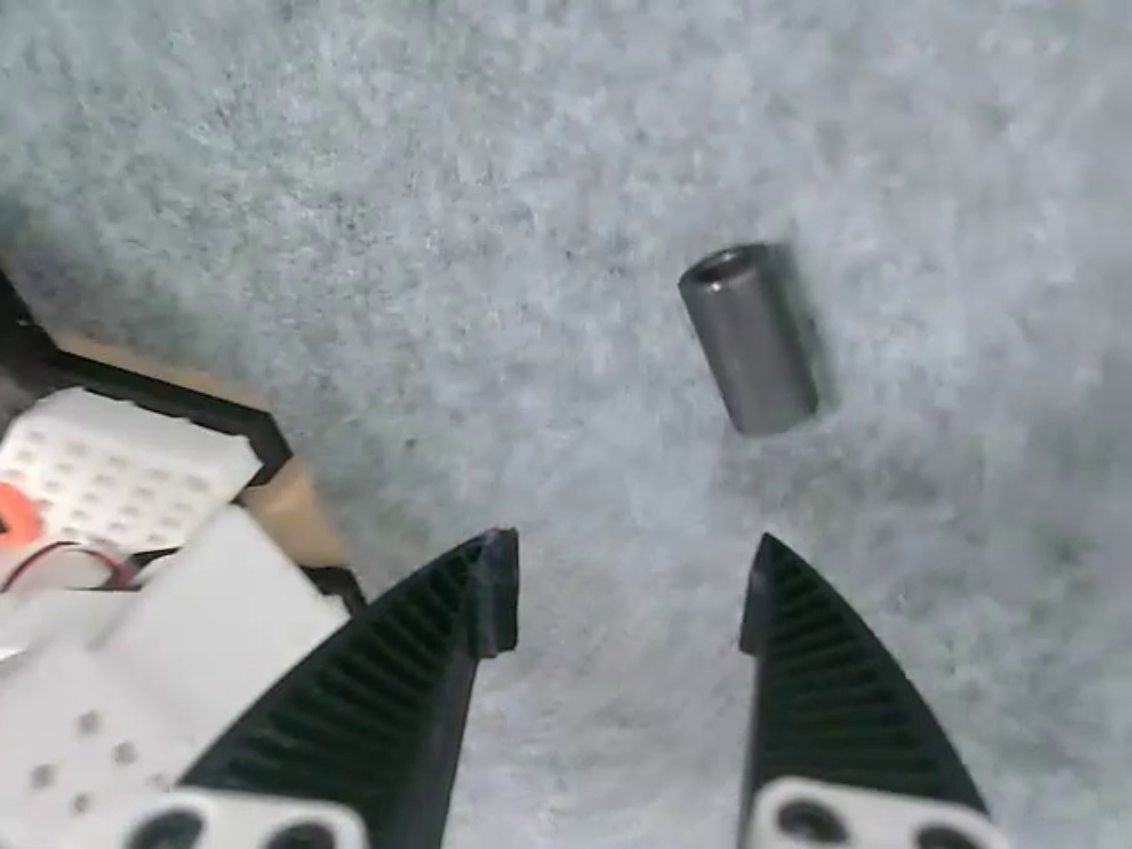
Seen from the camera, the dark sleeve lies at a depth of 15 centimeters.
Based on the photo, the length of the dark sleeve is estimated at 4 centimeters.
